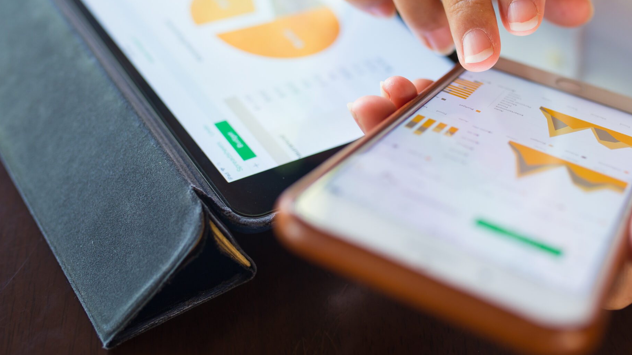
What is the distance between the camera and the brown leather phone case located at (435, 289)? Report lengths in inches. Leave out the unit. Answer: 6.3
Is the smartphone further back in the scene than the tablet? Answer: No
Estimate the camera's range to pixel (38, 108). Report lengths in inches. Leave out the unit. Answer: 9.9
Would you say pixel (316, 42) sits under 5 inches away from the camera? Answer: No
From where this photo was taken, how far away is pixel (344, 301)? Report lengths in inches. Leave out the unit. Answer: 8.6
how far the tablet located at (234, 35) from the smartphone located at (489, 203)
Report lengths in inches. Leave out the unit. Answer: 6.0
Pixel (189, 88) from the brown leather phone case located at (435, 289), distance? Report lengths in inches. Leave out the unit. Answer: 5.5
